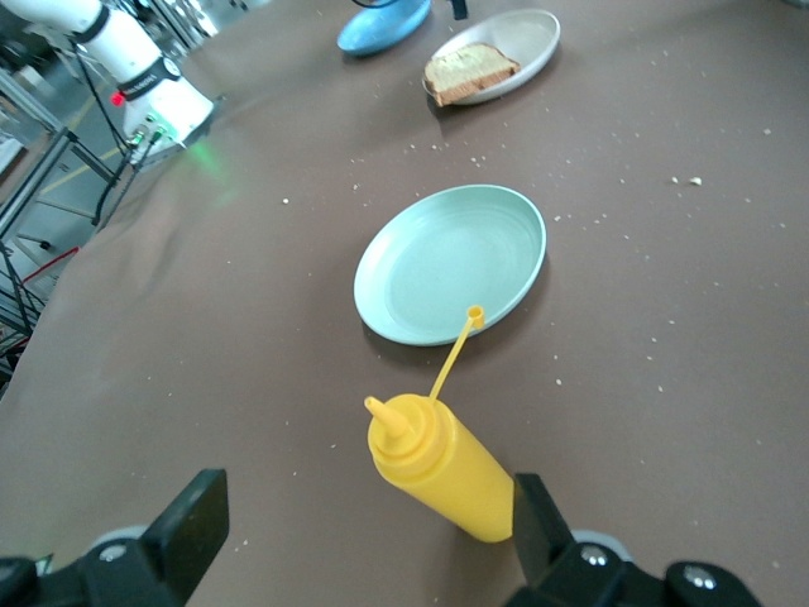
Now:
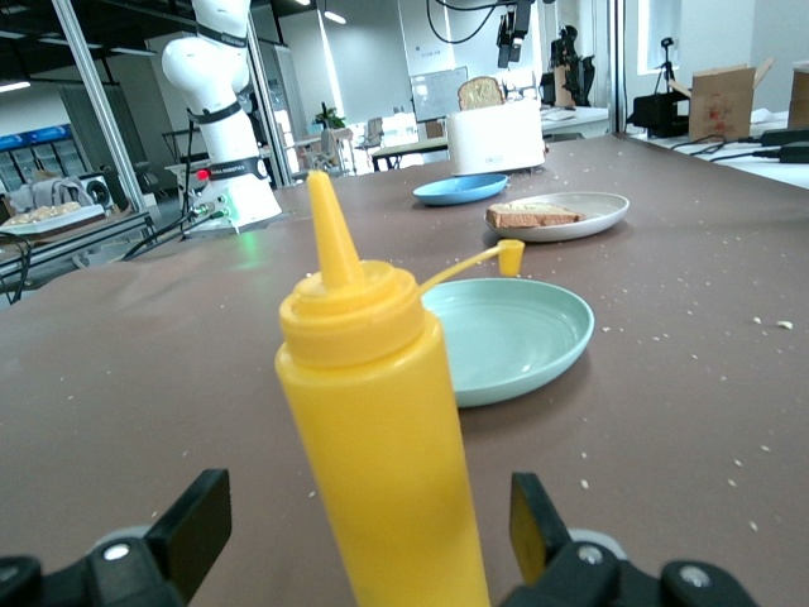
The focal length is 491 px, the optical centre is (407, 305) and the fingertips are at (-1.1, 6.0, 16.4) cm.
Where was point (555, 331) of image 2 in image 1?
[518, 234]
